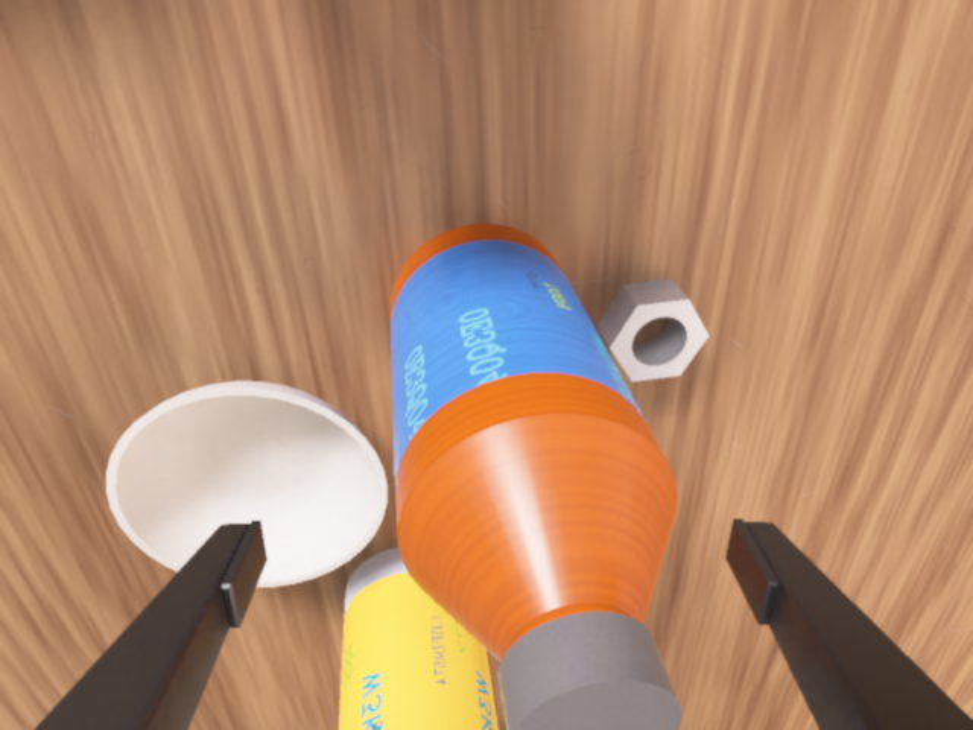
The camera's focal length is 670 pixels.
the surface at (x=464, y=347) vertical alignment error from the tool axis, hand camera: 1.4 centimetres up
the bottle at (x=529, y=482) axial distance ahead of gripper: 1.3 centimetres
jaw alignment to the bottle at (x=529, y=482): 0.7 centimetres right, then 0.3 centimetres up
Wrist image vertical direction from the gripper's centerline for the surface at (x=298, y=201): Up
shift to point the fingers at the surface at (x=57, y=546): 17.8 centimetres left, then 10.7 centimetres down
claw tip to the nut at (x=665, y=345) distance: 15.5 centimetres
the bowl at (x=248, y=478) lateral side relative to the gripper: Left
